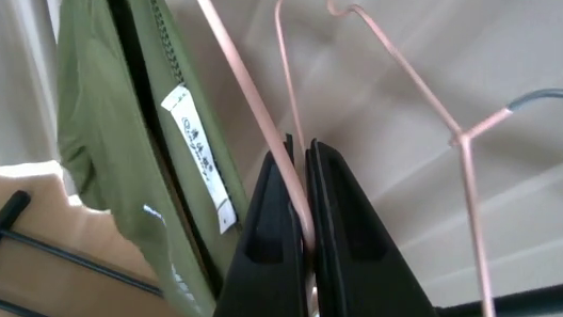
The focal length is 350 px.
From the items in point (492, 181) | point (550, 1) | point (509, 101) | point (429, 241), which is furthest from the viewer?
point (429, 241)

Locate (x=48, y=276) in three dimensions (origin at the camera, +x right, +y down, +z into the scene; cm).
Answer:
(-58.9, 29.9, 85.0)

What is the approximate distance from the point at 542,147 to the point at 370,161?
23.0 centimetres

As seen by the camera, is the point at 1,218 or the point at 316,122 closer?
the point at 316,122

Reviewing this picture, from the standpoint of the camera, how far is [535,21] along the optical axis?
33.0 cm

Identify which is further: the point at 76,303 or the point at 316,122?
the point at 76,303

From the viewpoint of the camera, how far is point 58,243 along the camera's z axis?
2.912 feet

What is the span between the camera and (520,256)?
740mm

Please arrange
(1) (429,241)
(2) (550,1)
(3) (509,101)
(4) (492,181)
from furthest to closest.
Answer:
(1) (429,241), (4) (492,181), (3) (509,101), (2) (550,1)

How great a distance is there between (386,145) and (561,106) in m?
0.210

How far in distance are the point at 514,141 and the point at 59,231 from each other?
1.026m

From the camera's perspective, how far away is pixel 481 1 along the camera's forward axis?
32.4cm

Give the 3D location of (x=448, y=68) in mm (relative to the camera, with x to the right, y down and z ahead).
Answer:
(188, -100, 392)

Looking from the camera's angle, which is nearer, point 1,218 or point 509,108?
point 509,108

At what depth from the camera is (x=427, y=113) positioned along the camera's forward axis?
0.455 metres

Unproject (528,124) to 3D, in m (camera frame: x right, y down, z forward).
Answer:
(0.313, -0.043, 0.439)

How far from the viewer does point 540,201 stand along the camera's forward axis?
57.0 cm

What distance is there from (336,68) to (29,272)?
90.1cm

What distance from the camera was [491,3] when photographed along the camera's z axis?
0.324 meters

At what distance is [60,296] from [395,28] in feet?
3.144

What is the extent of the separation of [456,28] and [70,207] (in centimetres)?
99.1

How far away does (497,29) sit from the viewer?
344 millimetres

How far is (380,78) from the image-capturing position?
42.2cm
